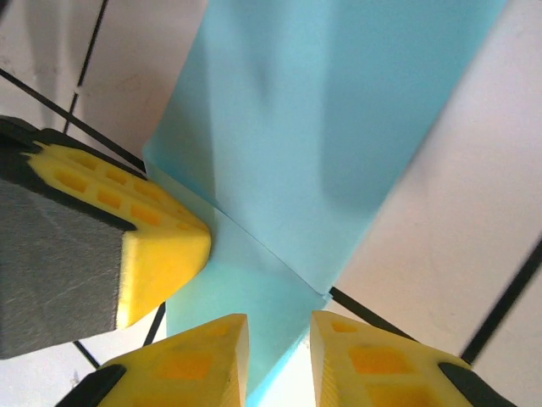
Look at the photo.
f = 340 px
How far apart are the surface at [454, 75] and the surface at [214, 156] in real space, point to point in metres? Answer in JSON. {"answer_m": 0.085}
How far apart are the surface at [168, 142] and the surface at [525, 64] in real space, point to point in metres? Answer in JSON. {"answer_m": 0.124}
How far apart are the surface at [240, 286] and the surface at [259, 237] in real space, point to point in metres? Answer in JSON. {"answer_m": 0.020}
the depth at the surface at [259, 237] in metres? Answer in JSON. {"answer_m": 0.122}
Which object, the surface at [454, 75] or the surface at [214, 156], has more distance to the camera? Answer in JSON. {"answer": "surface at [214, 156]"}
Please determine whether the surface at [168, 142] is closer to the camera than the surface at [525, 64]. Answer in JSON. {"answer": false}
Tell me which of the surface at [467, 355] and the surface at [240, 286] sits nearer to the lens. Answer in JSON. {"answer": "surface at [467, 355]"}
